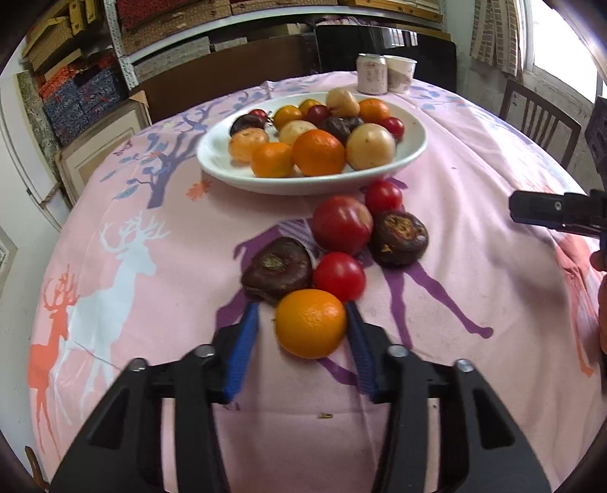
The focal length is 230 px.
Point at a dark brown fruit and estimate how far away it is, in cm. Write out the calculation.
Position in the image: (279, 269)
Opposite edges: (243, 287), (309, 255)
Size in pixels = sqrt((309 - 243)^2 + (287 - 255)^2) = 73 px
Actual size: about 4.3 cm
Distance = focal length * actual size / size in pixels = 230 * 4.3 / 73 = 13.5 cm
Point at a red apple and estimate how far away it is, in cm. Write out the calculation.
Position in the image: (342, 223)
Opposite edges: (312, 218), (371, 230)
Size in pixels = sqrt((371 - 312)^2 + (230 - 218)^2) = 60 px
Actual size: about 3.8 cm
Distance = focal length * actual size / size in pixels = 230 * 3.8 / 60 = 14.6 cm
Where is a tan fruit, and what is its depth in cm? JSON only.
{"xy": [371, 146], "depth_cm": 15.0}
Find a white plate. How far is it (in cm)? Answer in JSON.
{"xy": [239, 177], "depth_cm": 16.5}
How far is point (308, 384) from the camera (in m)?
0.111
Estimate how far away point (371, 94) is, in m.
0.390
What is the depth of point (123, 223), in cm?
21.1
